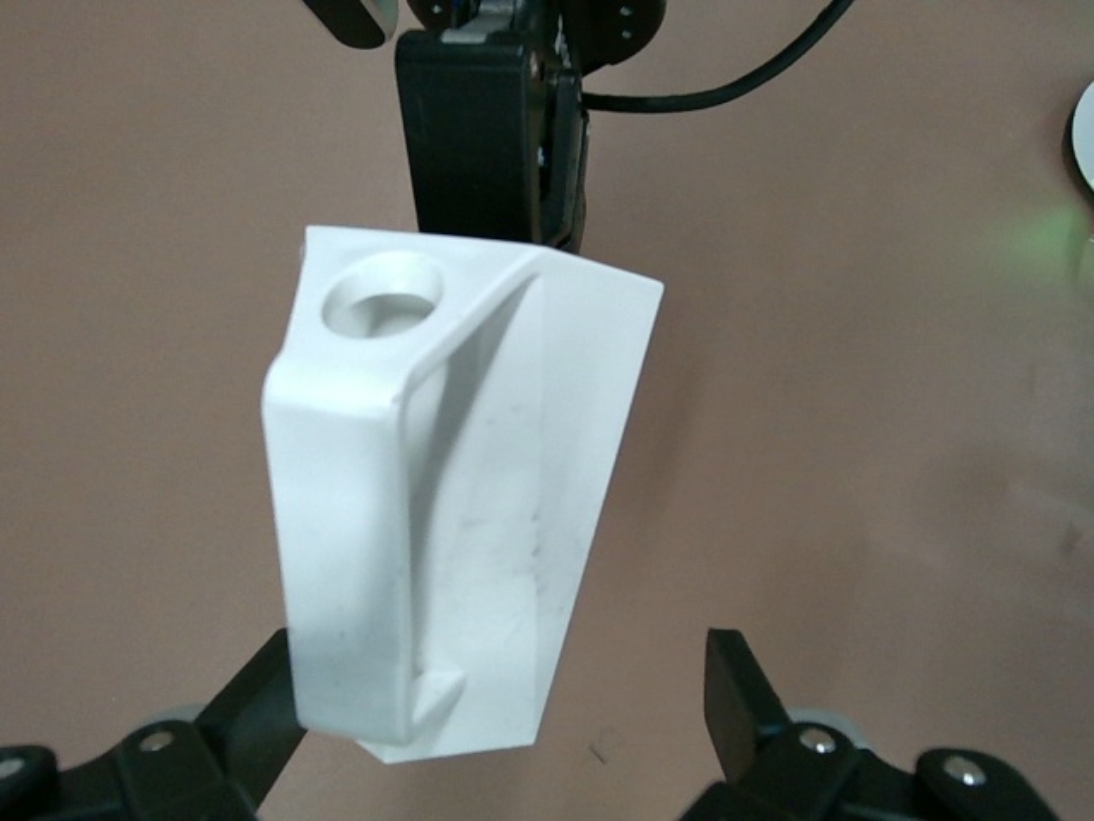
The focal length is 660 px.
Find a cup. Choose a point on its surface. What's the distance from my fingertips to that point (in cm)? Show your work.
Where the fingertips would meet: pixel (510, 668), depth ≈ 16.4 cm
Cup: pixel (453, 513), depth ≈ 13.9 cm
Ahead = object depth - fingertip depth = 13.9 - 16.4 = -2.5 cm
Right of the fingertips ≈ -1.0 cm
Down from the fingertips ≈ -4.2 cm
Total distance = √(ahead² + right² + down²) = √((-2.5)² + (-1.0)² + (-4.2)²) = 5.0 cm
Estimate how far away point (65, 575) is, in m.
0.475
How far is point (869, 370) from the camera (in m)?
0.566
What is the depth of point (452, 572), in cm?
14.4
